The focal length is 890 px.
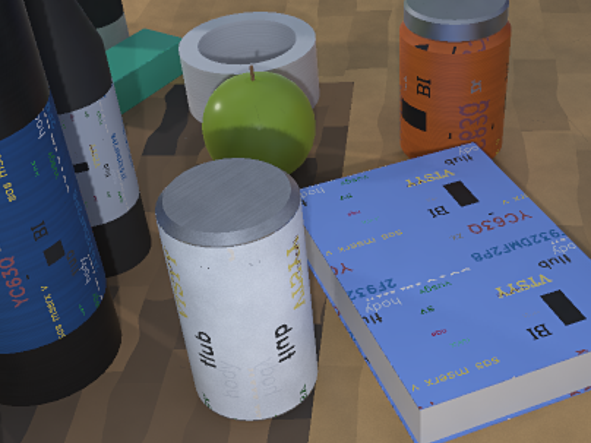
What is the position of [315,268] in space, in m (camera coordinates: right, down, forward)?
(0.012, 0.029, 0.540)

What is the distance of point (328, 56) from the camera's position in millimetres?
772

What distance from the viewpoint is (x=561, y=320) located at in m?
0.447

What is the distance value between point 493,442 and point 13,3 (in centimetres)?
29.6

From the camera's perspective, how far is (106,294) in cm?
48.5

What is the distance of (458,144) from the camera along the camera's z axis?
0.598 meters

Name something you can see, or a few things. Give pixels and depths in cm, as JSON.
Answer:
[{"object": "book", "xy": [465, 294], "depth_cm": 46.9}]

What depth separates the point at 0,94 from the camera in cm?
38.3

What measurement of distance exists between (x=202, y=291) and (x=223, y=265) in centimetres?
2.1

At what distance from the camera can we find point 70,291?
0.450 meters

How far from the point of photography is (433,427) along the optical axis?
423 mm

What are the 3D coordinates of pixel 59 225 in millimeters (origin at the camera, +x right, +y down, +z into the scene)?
(-113, 2, 431)

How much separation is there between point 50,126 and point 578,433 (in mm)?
292

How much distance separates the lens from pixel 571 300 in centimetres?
45.9
